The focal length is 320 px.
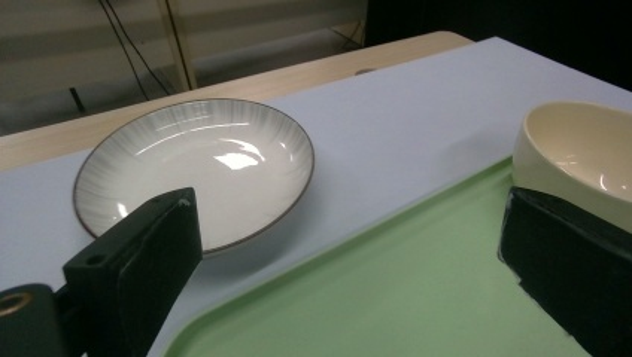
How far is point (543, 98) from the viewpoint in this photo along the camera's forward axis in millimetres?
394

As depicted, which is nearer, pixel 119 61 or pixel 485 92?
pixel 485 92

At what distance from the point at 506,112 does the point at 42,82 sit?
1.422 meters

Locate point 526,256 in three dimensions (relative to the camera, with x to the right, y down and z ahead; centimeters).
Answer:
(5.4, 2.0, 8.2)

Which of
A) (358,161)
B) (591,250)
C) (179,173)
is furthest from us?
(358,161)

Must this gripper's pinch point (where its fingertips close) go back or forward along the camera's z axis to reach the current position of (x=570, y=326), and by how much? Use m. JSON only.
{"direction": "back", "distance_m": 0.042}

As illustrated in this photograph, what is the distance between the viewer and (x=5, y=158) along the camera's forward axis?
0.332 metres

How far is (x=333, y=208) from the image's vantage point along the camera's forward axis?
0.265 meters

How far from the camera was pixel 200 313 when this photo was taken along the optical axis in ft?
0.627

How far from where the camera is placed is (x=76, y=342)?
57 mm

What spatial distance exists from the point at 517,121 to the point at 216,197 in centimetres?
33.1

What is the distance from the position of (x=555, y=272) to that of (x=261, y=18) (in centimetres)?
152.6

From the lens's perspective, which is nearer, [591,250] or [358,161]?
[591,250]

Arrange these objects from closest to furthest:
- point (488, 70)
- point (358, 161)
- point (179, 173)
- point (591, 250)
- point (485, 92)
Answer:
point (591, 250)
point (179, 173)
point (358, 161)
point (485, 92)
point (488, 70)

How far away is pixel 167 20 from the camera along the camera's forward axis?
1.222m

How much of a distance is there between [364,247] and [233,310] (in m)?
0.099

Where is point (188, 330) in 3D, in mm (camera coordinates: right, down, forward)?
(-74, 89, 187)

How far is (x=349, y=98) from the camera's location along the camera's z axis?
14.84 inches

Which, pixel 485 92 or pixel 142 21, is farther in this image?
pixel 142 21

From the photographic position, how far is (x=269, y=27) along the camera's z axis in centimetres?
143.2

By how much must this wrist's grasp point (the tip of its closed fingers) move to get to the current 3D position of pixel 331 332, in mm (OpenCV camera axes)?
(0, 86, 82)

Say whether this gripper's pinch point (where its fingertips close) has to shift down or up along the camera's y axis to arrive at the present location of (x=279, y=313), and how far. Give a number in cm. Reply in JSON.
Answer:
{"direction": "down", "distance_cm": 7.7}

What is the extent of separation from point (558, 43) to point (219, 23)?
117.7 cm

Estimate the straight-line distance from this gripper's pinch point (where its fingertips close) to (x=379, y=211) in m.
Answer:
0.158

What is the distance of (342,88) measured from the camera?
391 millimetres

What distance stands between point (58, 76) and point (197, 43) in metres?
0.505

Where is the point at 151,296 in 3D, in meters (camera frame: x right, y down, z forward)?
(-0.035, 0.025, 0.069)
